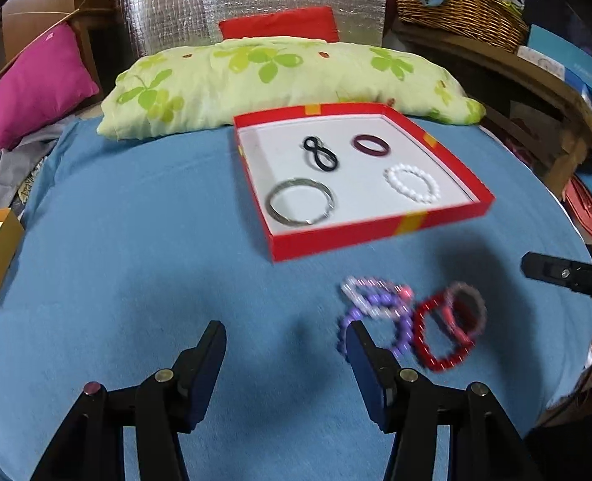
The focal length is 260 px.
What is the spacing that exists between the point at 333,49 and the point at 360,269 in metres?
0.408

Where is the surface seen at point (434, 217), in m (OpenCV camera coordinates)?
(0.132, -0.024, 0.217)

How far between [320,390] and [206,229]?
17.3 cm

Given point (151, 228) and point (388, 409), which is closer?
point (388, 409)

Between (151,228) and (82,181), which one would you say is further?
(82,181)

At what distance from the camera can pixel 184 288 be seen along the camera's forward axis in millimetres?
190

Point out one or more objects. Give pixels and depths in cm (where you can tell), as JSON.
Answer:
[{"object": "green-flowered pillow", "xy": [284, 78], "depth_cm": 35.6}, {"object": "red cushion", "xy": [280, 22]}, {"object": "wicker basket", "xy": [463, 3]}, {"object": "pink cushion", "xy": [38, 83]}]

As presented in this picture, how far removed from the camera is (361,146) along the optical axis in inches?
12.27

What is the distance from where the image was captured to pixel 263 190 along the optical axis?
0.859ft

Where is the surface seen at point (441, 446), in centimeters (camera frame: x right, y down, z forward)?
(10.4, 13.8, 11.1)

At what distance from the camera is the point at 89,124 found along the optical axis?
402 mm

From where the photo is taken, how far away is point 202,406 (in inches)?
2.75

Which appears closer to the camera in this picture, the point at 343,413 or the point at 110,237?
the point at 343,413

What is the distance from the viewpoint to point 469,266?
0.202m

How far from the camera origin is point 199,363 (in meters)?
0.078

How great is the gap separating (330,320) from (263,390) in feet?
0.221

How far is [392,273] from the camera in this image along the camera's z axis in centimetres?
19.8

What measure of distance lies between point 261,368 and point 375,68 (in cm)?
47.7
